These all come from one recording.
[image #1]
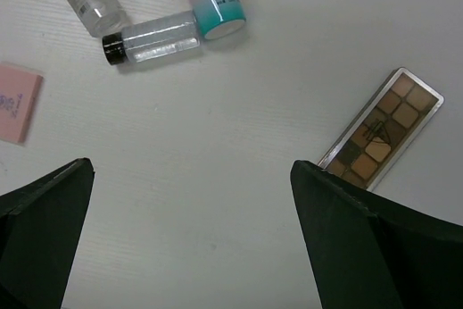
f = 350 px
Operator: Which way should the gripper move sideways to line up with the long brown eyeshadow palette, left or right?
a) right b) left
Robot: a
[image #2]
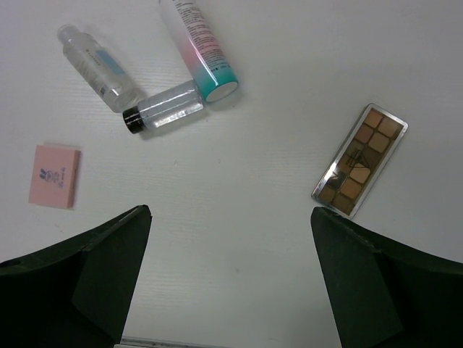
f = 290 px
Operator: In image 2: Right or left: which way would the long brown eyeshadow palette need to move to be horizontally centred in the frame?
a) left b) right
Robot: a
